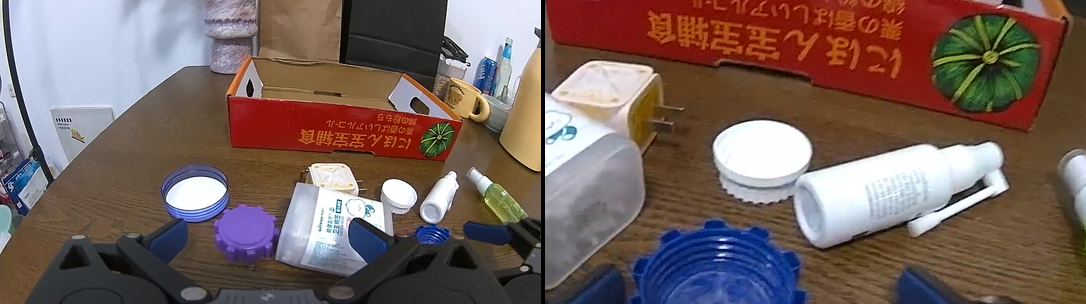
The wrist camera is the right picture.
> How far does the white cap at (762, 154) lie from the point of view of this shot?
0.210 m.
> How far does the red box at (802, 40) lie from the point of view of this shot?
0.275 m.
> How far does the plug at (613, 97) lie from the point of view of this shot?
0.213 m.
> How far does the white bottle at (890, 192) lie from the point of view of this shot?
0.182 m.
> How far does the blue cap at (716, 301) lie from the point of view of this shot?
0.138 m.
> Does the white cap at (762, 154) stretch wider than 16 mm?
Yes.
